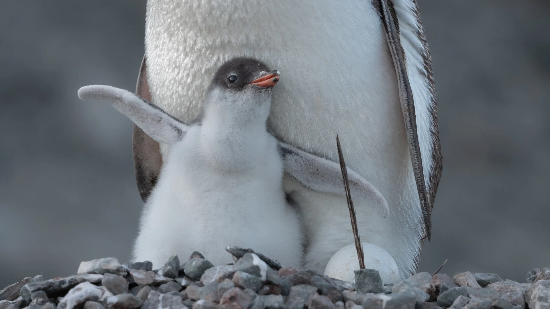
i need the depth for the penguin chick
[centimetres] No need to be exact. 81 centimeters
I'd like the distance from the camera to the grey pebble at (58, 285). [centimetres] No need to be exact. 69 centimeters
Say the depth of the thin stick in ground at (350, 207). [centimetres] No need to be exact. 75 centimeters
